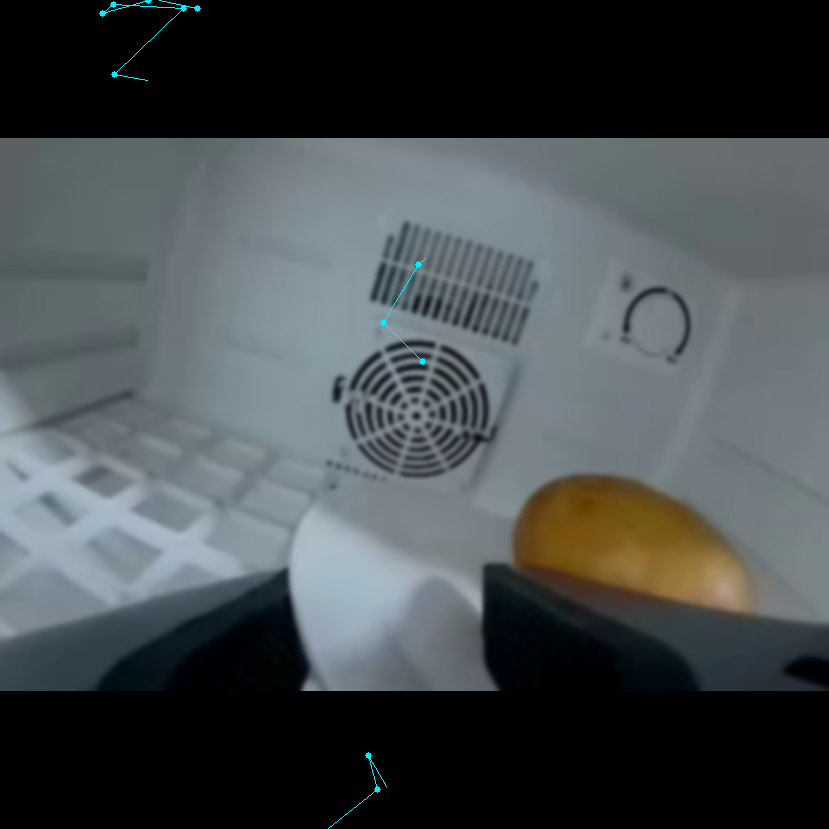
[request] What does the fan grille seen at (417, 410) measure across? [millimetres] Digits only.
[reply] 74
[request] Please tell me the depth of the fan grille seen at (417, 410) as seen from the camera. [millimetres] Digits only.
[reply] 183
